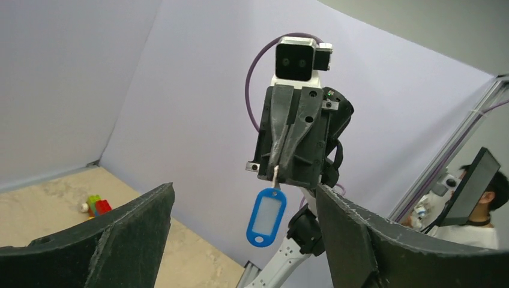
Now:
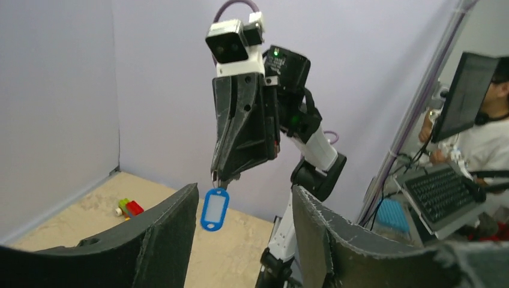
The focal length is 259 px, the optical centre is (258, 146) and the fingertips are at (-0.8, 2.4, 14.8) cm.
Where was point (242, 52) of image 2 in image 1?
[308, 71]
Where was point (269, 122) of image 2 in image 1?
[320, 146]
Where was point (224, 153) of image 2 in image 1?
[287, 152]
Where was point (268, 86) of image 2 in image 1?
[327, 109]
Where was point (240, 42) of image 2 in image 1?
[311, 59]
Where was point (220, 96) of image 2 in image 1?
[278, 102]
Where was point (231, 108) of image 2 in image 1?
[289, 115]
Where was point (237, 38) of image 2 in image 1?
[311, 54]
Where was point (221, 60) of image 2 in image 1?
[280, 75]
